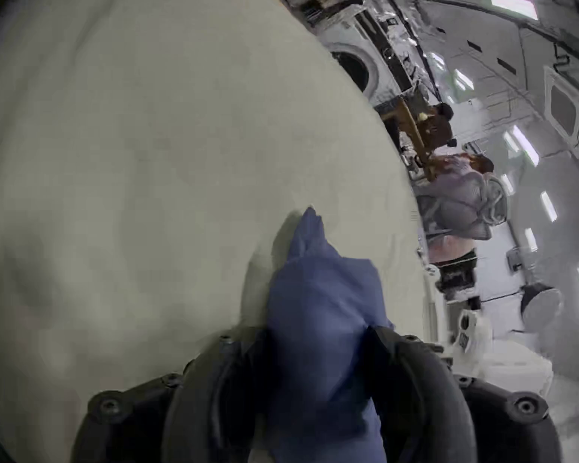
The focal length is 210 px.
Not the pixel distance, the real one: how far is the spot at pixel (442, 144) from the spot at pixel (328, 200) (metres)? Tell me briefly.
Estimated: 1.572 meters.
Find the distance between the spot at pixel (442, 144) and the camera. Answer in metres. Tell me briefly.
Roughly 1.197 meters.
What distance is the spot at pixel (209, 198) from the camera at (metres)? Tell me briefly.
Estimated at 0.109 meters.
